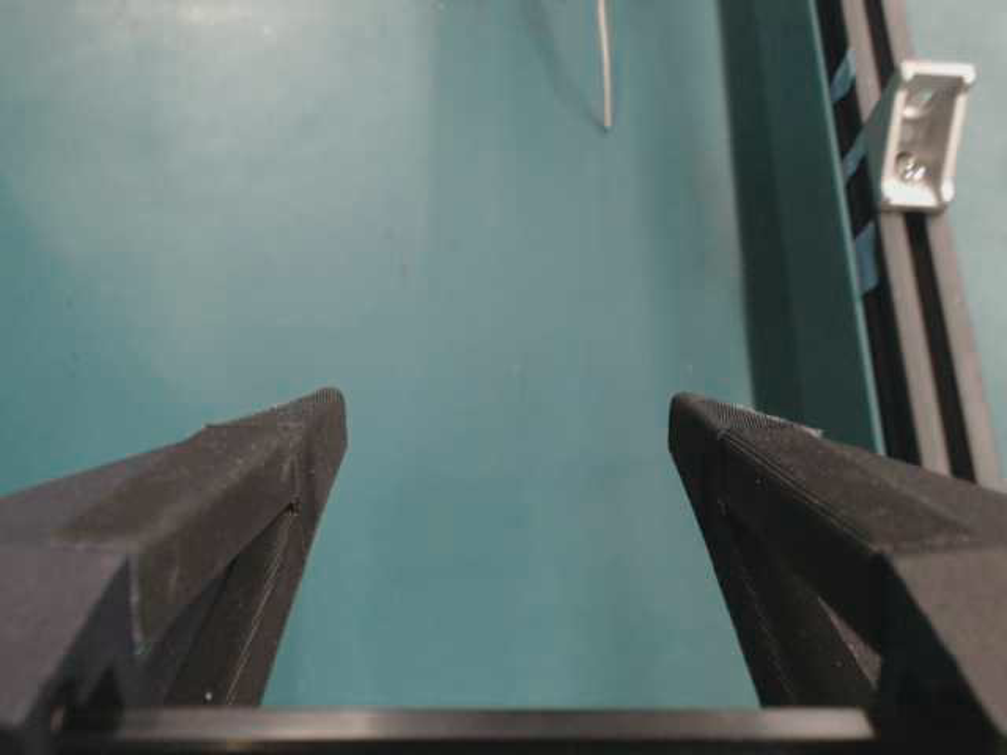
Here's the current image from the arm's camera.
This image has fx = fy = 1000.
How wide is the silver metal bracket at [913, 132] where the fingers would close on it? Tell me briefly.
Around 2.4 centimeters across.
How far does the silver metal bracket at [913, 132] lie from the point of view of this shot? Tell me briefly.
About 27.6 centimeters from the camera.
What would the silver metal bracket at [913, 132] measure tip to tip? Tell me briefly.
Maybe 3.8 centimeters.
